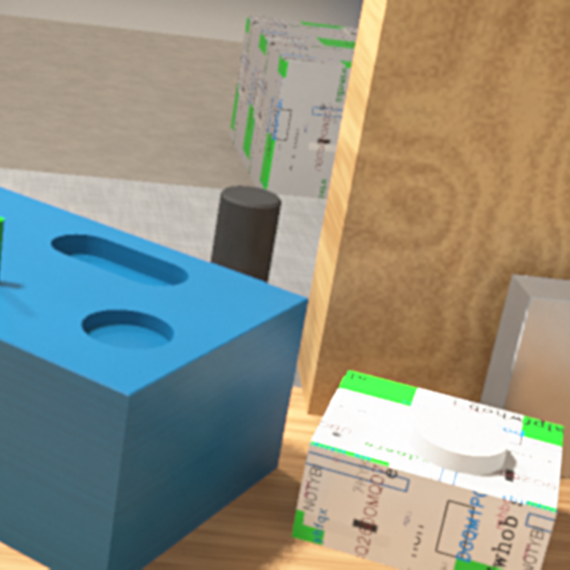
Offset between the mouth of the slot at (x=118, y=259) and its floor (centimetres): 0.8
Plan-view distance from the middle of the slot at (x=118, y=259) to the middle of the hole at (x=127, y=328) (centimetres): 6.1
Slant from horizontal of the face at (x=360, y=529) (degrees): 90
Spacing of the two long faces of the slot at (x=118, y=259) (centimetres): 2.6
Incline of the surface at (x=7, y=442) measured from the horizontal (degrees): 90
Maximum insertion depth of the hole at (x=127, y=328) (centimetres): 0.5
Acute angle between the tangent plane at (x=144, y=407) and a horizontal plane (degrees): 90
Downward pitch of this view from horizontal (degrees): 21
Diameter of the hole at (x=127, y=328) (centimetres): 3.0
